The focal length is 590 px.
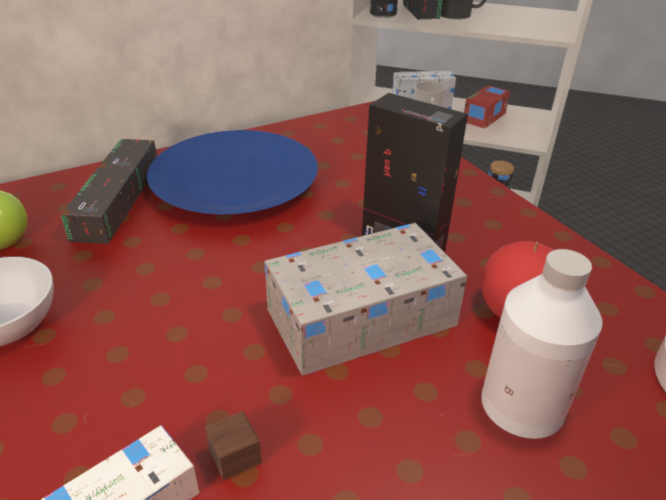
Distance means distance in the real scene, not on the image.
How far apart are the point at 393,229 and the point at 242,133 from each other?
362 mm

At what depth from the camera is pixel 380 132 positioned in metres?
0.60

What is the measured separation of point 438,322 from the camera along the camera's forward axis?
0.57 meters

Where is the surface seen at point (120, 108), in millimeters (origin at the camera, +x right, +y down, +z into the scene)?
(-332, -221, 920)

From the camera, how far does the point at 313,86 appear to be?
1073 millimetres

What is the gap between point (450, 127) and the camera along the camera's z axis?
0.56m

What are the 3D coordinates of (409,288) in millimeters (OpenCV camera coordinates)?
(69, 34, 532)

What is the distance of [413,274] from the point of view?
1.798ft

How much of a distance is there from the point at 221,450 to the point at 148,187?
453 mm

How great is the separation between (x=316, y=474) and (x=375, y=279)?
17.7 centimetres

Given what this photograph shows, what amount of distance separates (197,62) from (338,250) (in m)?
0.52

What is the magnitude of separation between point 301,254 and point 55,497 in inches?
11.19

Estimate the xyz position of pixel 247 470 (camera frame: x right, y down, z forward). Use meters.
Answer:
(-0.066, 0.170, 0.456)

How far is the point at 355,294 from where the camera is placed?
20.65 inches

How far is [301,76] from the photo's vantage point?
3.445ft

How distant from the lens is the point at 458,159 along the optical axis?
0.60 meters

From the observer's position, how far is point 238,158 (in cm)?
84.5
